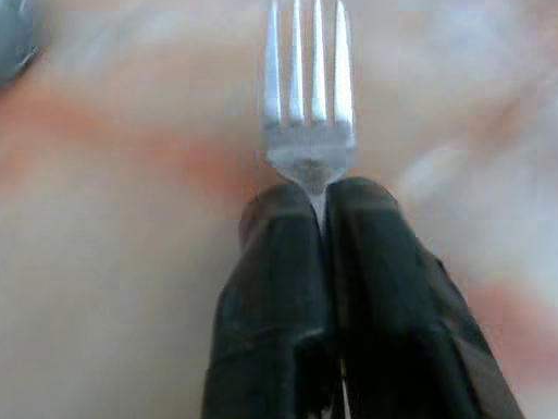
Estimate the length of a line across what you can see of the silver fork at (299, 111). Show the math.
Physical span ≈ 2.5 cm
Opposite edges: (263, 114), (352, 109)
Apparent span = √((352 - 263)² + (114 - 109)²) = 89 px
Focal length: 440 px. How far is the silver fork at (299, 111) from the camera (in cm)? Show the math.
Distance from the camera = focal length · physical span / apparent span = 440 · 2.5 / 89 = 12.4 cm
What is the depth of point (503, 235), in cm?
11.2
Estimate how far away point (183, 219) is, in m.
0.108
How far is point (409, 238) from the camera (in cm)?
7.8
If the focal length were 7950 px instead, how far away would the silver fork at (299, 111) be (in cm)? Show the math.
Distance from the camera = focal length · physical span / apparent span = 7950 · 2.5 / 89 = 223.3 cm
